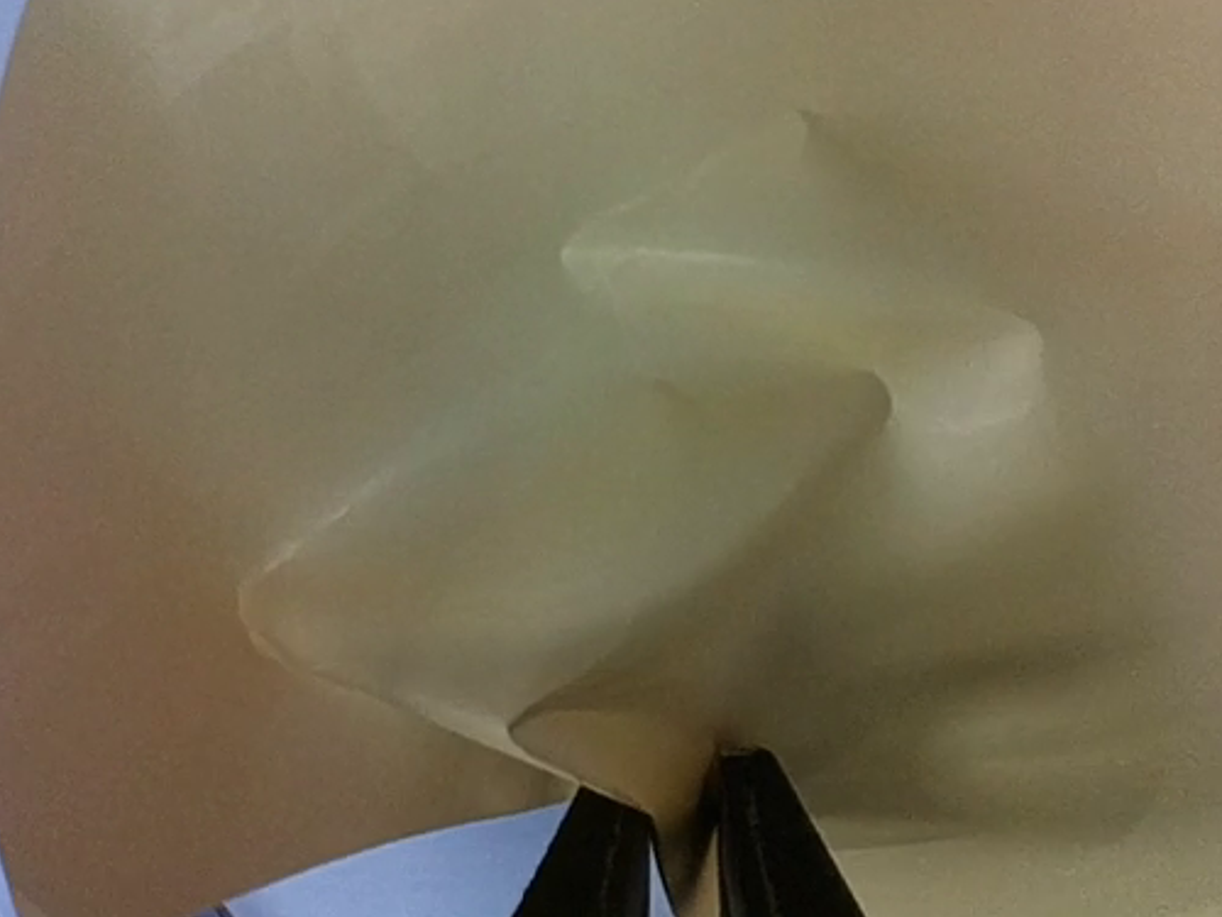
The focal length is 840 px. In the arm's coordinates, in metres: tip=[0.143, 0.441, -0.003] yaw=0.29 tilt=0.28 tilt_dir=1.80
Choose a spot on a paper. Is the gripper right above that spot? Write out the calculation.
Paper: pixel (653, 267)
Where the gripper would land: (699, 782)
Error right in the image ≈ -0.004 m
Error up in the image ≈ 0.062 m
Image right, in the arm's axes = (cos(yaw), sin(yaw)) = (cos(0.29), sin(0.29)) = (0.958, 0.286)
Image up, in the arm's axes = (-sin(yaw), cos(yaw)) = (-0.286, 0.958)
Move = error right × image right + error up × image up = -0.004 × (0.958, 0.286) + 0.062 × (-0.286, 0.958) = (-0.022, 0.058) m
New position = tip + move = (0.143, 0.441) + (-0.022, 0.058) = (0.121, 0.499) m
Distance to move = √((-0.022)² + 0.058²) = 0.062 m
Lined up (within 0.02 m)? 0.062 ≥ 0.02, so no
